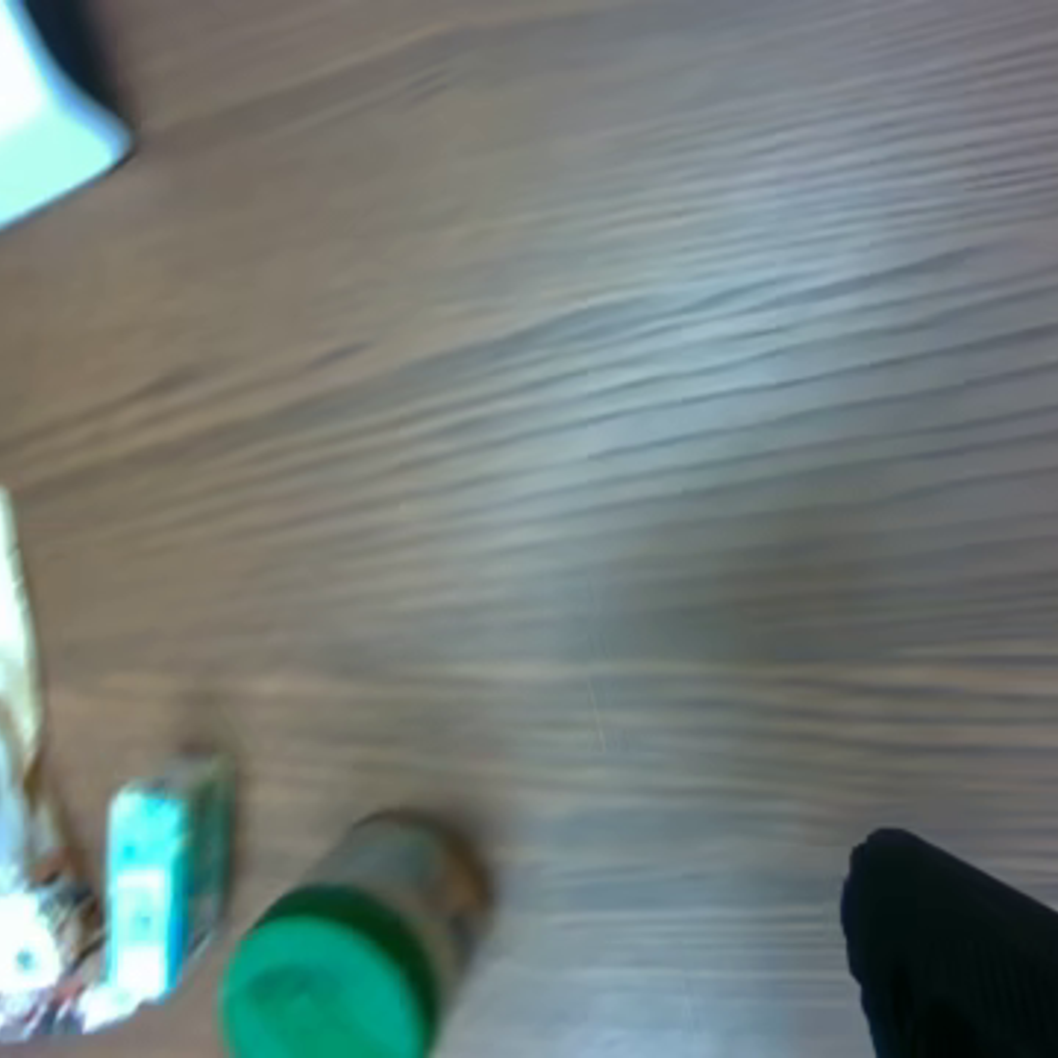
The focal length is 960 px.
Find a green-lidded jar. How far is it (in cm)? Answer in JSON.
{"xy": [351, 965], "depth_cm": 26.9}
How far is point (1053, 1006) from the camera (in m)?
0.067
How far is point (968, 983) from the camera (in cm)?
7.6
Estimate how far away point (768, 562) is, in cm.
30.3
